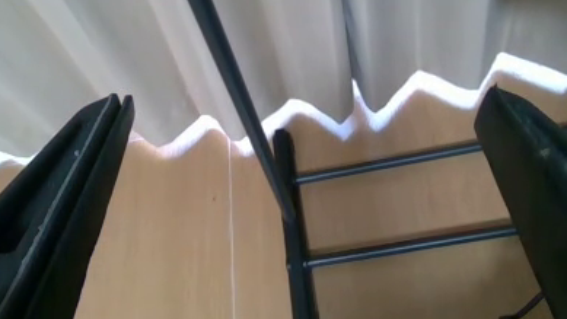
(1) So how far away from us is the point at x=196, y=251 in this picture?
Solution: 91.9cm
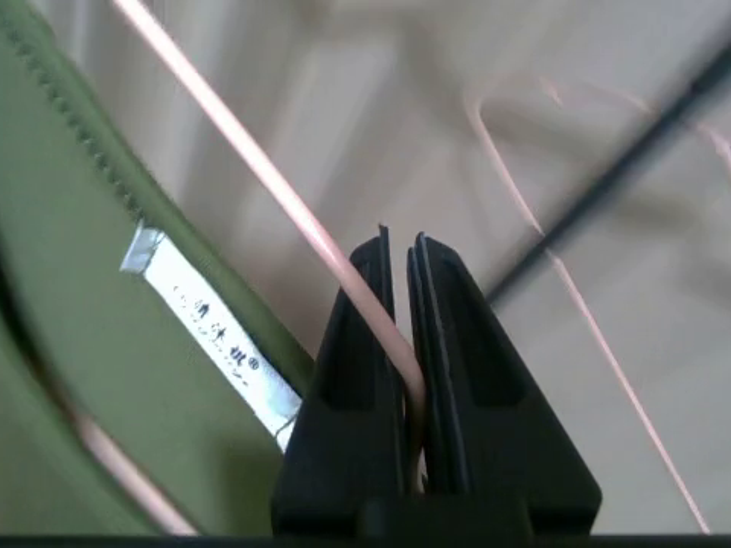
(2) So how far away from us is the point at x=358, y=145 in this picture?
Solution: 65.9cm
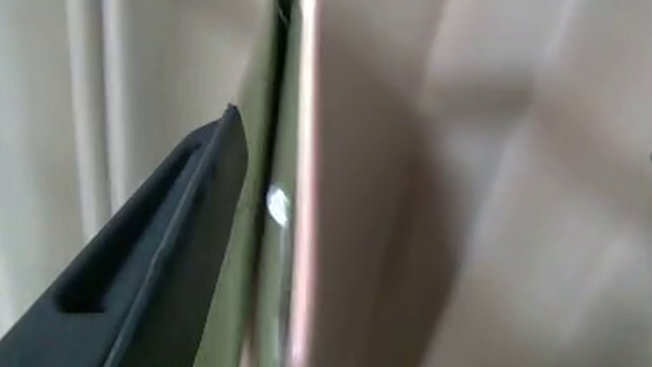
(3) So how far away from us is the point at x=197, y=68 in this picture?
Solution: 51.5cm
